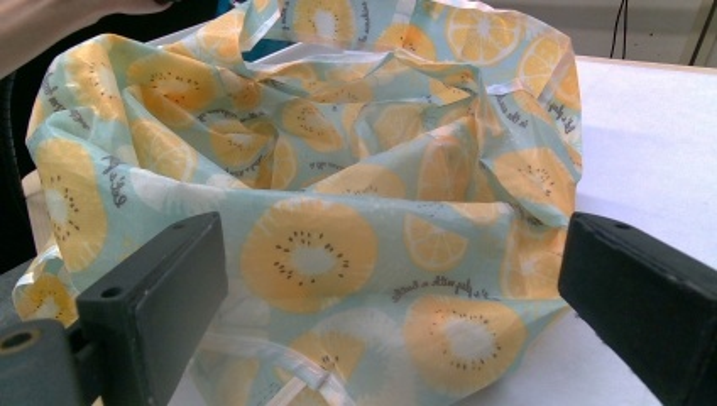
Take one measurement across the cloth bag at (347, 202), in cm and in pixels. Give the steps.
Physical size ≈ 24.0 cm
Opposite edges: (48, 202), (572, 202)
Apparent size = 572 - 48 = 524 px
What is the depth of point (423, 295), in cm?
16.7
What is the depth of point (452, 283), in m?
0.169
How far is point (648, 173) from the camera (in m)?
0.256
